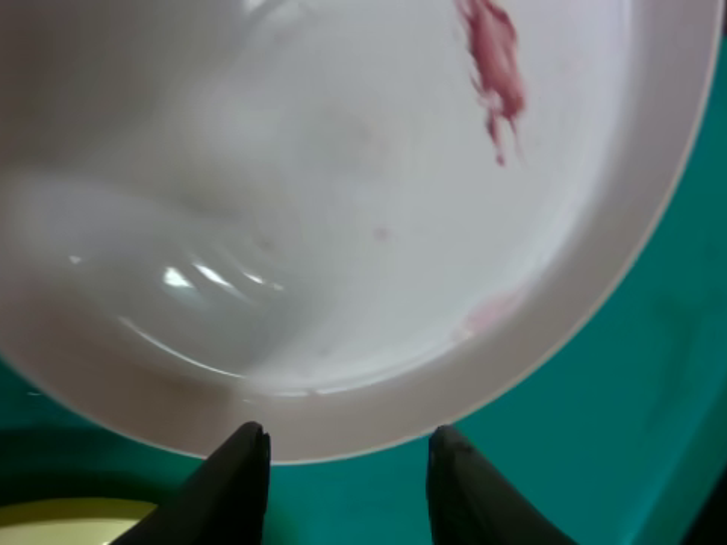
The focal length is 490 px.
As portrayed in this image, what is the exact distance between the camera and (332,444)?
0.570 feet

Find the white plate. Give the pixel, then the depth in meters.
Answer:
[318,227], 0.139 meters

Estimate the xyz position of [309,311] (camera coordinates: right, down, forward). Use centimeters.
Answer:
(-1.6, 1.2, 14.7)

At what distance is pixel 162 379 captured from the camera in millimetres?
147

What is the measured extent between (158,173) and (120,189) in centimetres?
1.0

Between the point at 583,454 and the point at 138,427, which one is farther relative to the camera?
the point at 583,454

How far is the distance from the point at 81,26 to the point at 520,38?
0.366 feet

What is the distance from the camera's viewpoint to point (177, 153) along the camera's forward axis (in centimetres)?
12.4

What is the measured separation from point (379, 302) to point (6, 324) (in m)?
0.103

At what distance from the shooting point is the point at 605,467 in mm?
252

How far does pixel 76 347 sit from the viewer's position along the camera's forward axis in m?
0.134

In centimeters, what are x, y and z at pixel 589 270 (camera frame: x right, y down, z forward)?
(8.4, -0.1, 18.5)

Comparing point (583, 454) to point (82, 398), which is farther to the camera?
point (583, 454)

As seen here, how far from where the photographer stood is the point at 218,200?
13.1 centimetres

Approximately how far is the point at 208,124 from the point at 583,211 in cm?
12.5

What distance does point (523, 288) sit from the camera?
173mm

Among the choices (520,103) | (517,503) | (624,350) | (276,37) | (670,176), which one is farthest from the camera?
(624,350)

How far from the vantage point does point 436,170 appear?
0.478ft
